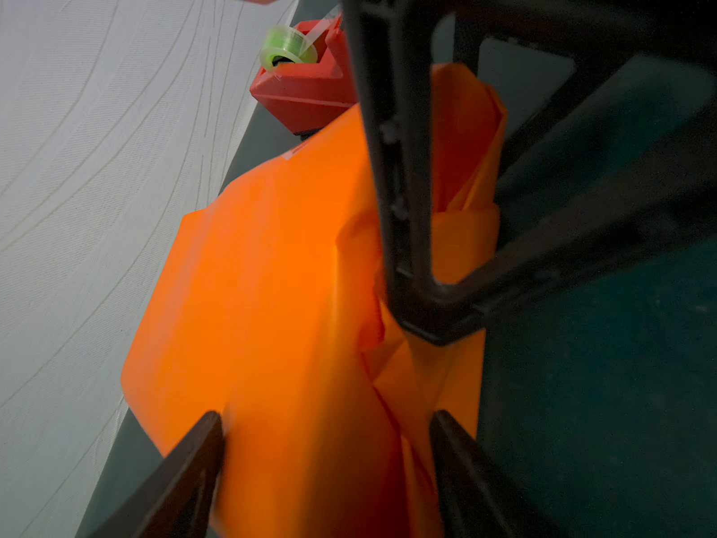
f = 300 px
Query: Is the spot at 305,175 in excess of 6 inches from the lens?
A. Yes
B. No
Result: B
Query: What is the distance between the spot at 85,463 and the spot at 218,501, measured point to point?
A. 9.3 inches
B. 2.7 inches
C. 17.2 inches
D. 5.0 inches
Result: C
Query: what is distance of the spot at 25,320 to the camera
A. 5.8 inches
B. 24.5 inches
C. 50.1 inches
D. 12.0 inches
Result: D
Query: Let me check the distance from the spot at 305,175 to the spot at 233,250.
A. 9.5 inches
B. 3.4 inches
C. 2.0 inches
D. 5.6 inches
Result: C
